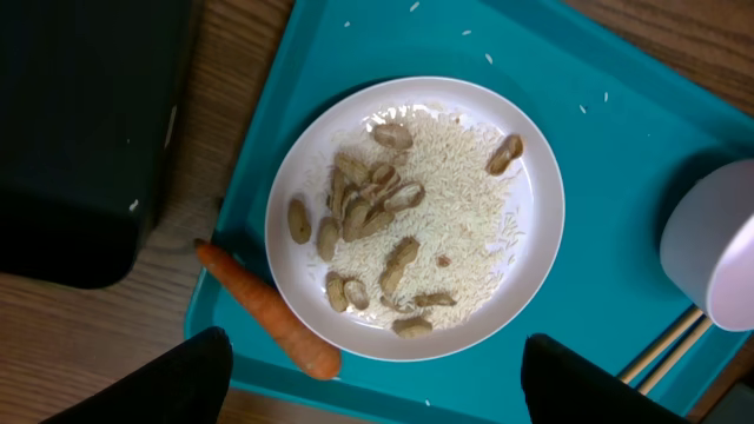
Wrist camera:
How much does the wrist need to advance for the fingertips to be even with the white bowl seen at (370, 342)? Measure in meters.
That'd be 0.126 m.
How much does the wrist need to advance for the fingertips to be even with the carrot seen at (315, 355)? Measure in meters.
That'd be 0.109 m.
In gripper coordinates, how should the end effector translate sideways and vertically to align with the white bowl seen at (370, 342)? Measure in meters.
Move the gripper 0.005 m to the left and 0.123 m down.
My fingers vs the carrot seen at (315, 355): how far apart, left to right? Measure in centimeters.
Estimate: 4.0 cm to the left.
